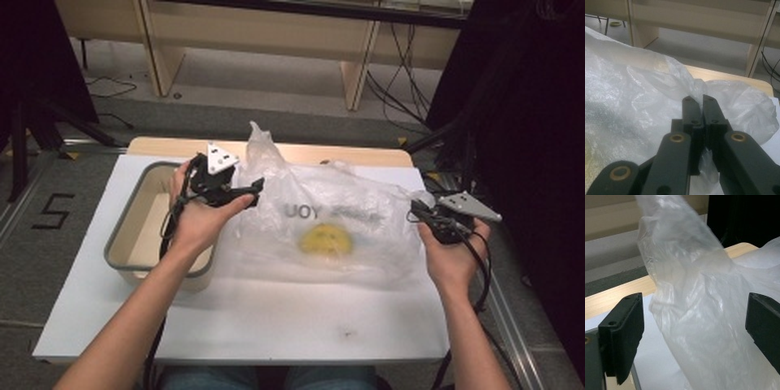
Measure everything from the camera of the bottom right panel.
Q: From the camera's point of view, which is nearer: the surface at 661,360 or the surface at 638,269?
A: The surface at 661,360
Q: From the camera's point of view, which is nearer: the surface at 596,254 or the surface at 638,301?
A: The surface at 638,301
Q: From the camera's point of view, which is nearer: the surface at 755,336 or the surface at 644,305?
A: The surface at 755,336
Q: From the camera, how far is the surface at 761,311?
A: About 88 mm
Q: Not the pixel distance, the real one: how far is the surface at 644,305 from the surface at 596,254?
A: About 1812 mm
